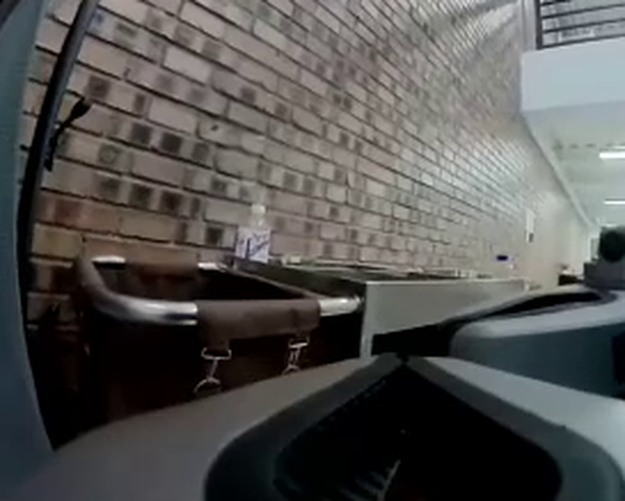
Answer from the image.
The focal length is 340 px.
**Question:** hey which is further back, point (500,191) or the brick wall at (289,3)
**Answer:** point (500,191)

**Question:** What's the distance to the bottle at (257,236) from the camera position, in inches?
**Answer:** 31.9 in

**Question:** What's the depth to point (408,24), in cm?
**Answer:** 126.3 cm

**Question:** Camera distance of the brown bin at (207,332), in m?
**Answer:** 0.352 m

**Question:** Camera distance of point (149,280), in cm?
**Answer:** 71.0 cm

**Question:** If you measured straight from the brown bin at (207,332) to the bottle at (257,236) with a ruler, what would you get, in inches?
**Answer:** 18.5 in

